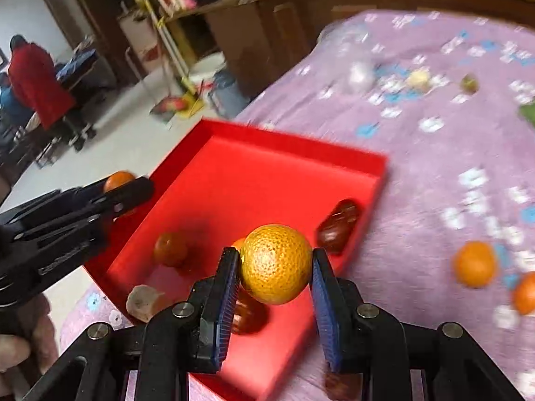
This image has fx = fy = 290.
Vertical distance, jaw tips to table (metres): 0.10
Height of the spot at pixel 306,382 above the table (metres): 0.00
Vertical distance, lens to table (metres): 0.22
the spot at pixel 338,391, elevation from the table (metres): 0.02
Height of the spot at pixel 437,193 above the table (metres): 0.00
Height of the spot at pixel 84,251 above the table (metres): 0.14
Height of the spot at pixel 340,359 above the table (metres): 0.14
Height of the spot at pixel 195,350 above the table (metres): 0.15
